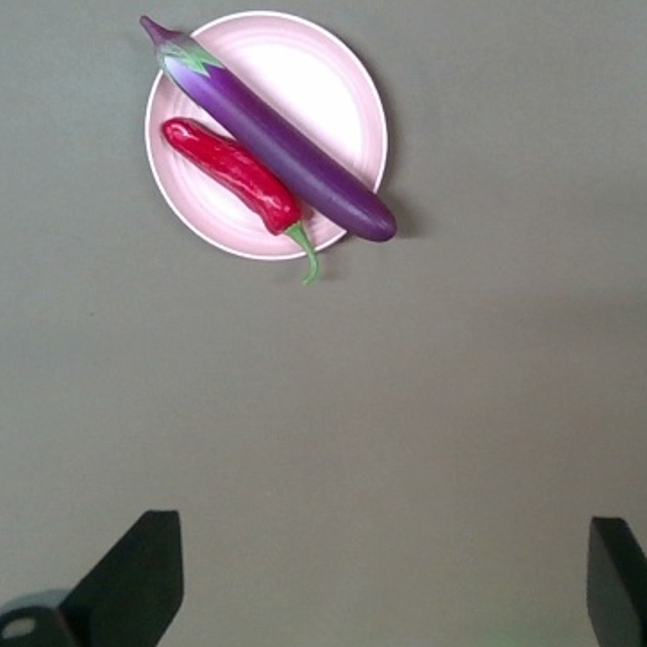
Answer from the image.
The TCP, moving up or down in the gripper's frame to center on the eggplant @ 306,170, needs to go 13 centimeters up.
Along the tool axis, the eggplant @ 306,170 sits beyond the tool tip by 38 centimeters.
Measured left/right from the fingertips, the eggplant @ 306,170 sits 9 centimeters left.
